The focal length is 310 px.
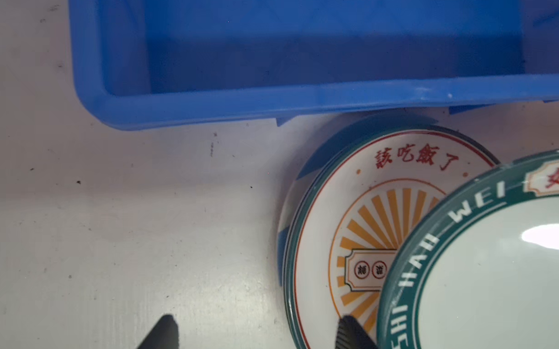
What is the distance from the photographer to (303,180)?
0.228 m

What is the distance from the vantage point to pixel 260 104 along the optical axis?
13.7cm

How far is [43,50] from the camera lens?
198 millimetres

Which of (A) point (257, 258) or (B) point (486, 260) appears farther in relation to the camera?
(A) point (257, 258)

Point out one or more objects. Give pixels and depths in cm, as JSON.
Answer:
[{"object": "orange sunburst plate", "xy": [362, 233], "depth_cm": 23.8}]

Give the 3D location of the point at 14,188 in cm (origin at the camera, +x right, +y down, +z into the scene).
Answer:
(-18.0, 0.9, 19.5)

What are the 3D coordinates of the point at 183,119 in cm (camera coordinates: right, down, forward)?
(-4.2, -2.2, 13.0)

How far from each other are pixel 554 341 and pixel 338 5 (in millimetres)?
248

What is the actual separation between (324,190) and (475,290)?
10.3 cm

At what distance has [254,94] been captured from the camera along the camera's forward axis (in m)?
0.137

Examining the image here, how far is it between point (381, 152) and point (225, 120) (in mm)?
135

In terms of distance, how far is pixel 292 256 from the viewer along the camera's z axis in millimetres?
206

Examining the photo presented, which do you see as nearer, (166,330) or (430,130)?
(166,330)

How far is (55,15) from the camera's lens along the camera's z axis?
0.199 m

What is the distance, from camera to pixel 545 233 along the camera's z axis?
0.187 meters

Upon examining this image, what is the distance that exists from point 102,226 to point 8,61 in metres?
0.123

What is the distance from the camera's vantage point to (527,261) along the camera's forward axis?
0.191 meters

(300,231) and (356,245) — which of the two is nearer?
(300,231)
